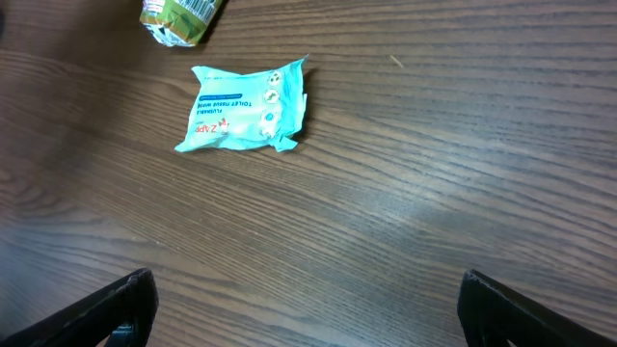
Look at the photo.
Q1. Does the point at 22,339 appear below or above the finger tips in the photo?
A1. below

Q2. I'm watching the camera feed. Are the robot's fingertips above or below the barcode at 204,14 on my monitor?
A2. below

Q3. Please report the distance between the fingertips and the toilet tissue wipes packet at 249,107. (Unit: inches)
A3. 7.3 inches

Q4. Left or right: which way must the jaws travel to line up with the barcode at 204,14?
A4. left

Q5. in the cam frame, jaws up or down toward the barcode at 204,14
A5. up

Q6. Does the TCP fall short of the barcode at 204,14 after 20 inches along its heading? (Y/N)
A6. N

